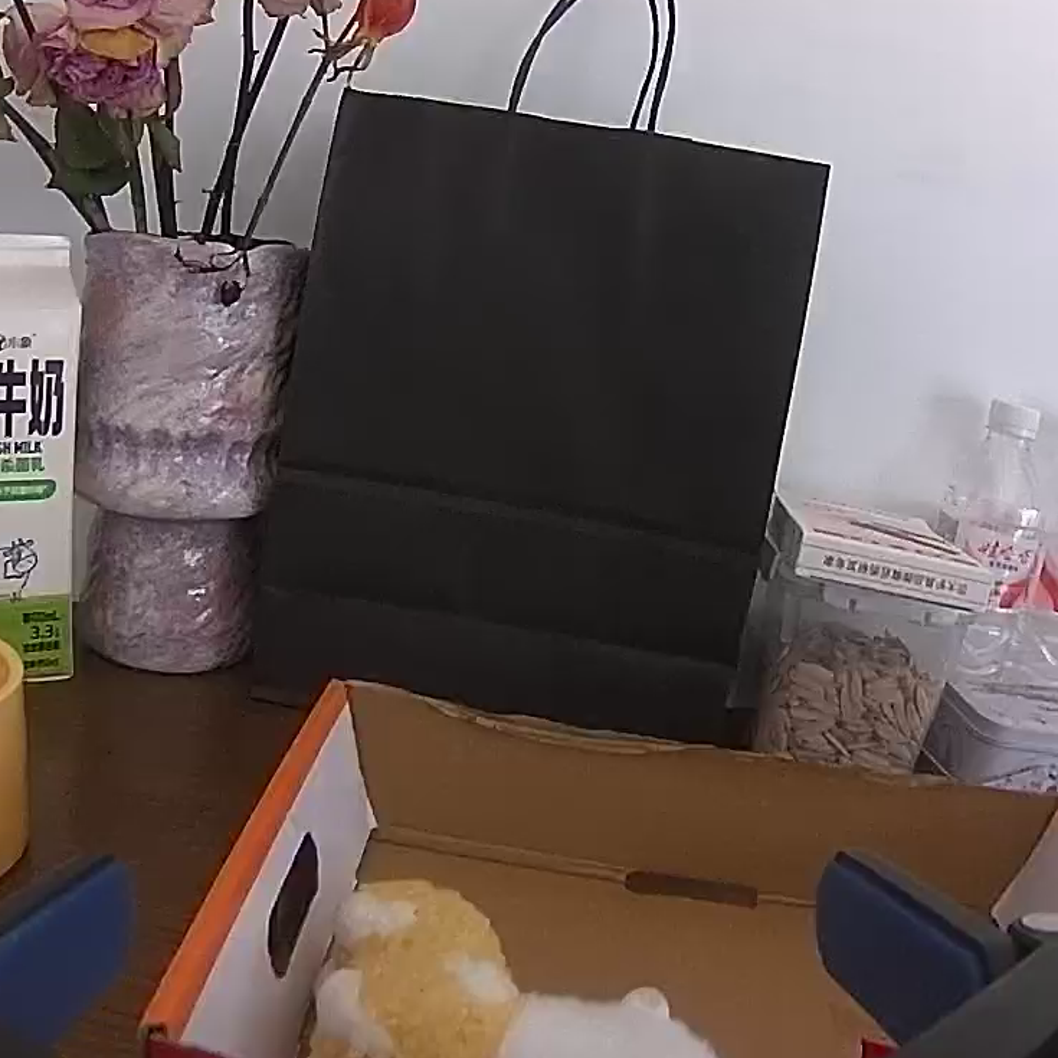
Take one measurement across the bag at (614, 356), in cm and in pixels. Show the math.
Physical size: about 24.5 cm
Edges: (305, 302), (790, 387)
Apparent size = sqrt((790 - 305)^2 + (387 - 302)^2) = 492 px
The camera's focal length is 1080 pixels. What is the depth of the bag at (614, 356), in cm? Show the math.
Distance from the camera = focal length * physical size / apparent size = 1080 * 24.5 / 492 = 53.8 cm
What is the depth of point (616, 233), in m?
0.505
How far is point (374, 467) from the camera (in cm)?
54.3
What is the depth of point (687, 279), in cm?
50.3
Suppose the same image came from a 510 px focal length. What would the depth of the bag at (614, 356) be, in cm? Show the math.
Distance from the camera = focal length * physical size / apparent size = 510 * 24.5 / 492 = 25.4 cm
